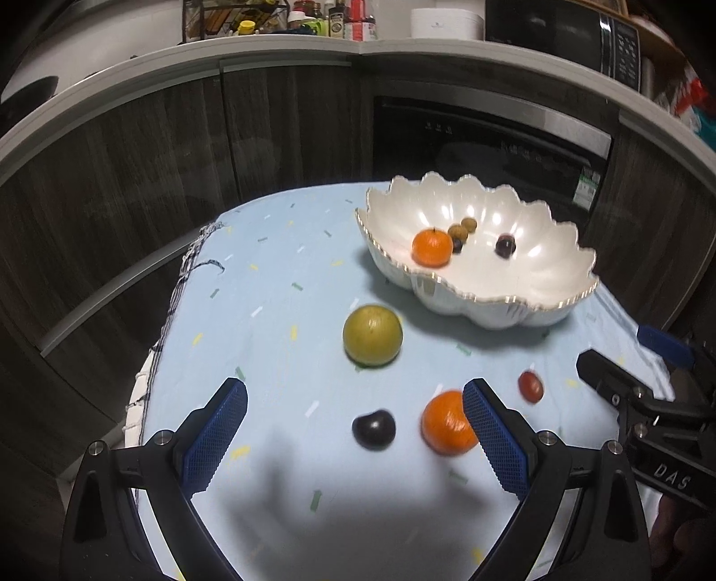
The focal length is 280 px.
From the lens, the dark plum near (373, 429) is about 162 mm away.
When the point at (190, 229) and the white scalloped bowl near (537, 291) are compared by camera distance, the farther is the point at (190, 229).
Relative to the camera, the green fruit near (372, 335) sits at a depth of 202 mm.
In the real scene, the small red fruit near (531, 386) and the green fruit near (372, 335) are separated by 140 mm, point to point.
